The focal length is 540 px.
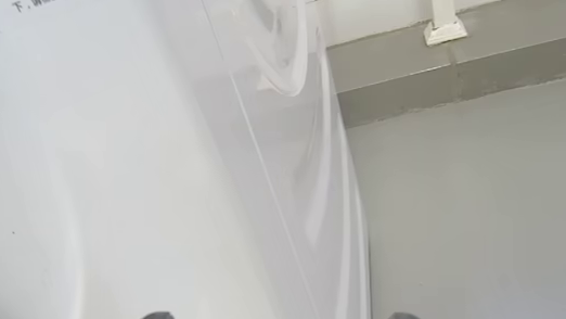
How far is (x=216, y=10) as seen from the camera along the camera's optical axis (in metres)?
0.235

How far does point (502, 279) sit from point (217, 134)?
0.475 m

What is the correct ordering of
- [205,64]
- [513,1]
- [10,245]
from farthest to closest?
[513,1], [10,245], [205,64]

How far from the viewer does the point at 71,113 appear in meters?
0.198

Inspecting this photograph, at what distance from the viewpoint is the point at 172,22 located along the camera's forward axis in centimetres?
19.1

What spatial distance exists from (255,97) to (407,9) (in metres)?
0.805

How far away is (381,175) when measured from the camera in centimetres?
80.5

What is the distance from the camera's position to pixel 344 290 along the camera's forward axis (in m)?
0.427

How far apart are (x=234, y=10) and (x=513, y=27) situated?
79.8 cm

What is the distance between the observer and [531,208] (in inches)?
25.91

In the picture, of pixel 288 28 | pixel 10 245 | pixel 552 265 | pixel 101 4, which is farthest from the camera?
pixel 552 265

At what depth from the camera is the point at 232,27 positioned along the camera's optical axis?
0.252m

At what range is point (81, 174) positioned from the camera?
0.212 metres

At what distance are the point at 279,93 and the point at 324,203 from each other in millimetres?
121

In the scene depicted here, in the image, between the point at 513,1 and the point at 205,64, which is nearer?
the point at 205,64

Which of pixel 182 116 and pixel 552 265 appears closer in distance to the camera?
pixel 182 116

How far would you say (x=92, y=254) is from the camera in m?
0.234

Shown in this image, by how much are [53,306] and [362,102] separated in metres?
0.719

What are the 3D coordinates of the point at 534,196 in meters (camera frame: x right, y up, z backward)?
(0.313, -0.048, -0.674)

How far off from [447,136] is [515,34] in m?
0.219

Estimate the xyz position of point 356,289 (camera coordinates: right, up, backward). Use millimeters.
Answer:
(72, -126, -509)

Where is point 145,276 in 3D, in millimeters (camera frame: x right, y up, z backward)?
(-63, -54, -239)
